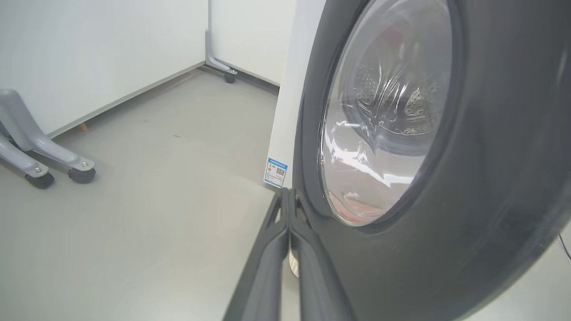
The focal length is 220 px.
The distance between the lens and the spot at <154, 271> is 0.463 m.
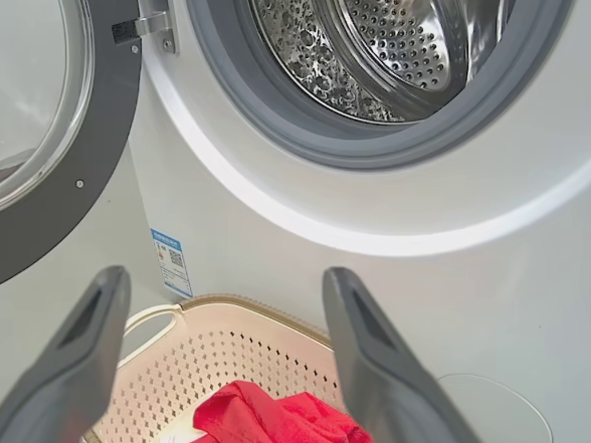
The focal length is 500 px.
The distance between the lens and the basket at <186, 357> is 0.589 m.
